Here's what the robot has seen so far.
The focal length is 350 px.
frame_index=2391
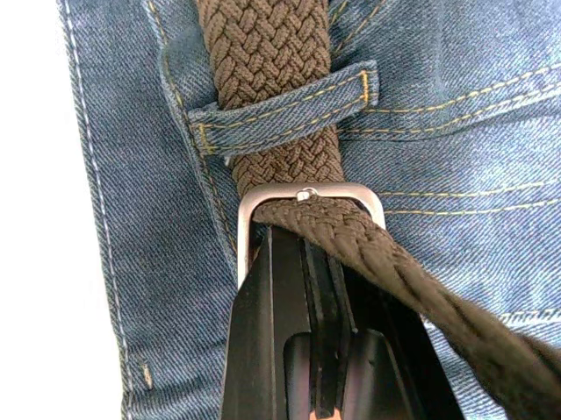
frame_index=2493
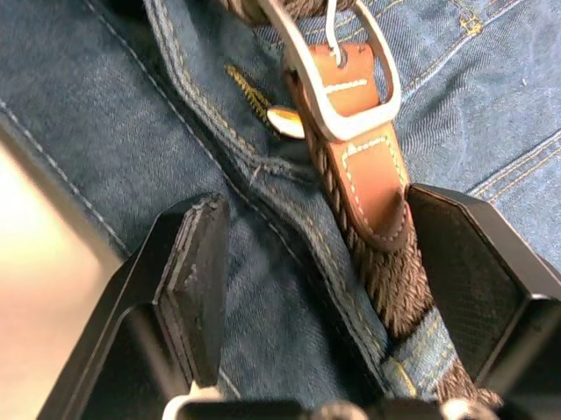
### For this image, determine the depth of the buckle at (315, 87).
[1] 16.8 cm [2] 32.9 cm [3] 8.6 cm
3

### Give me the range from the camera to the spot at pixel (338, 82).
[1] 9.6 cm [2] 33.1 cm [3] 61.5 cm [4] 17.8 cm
1

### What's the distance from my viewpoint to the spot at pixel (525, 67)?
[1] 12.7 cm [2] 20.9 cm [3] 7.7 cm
2

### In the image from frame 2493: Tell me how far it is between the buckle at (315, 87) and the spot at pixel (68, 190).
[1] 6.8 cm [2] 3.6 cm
1

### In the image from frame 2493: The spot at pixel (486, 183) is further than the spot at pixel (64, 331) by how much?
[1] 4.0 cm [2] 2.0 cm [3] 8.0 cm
3

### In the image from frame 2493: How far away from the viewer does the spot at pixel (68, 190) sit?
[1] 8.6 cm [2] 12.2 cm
1

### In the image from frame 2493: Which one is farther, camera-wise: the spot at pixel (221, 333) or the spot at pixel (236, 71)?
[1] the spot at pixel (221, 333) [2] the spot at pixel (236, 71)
2

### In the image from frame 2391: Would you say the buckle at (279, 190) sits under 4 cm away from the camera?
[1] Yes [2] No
2

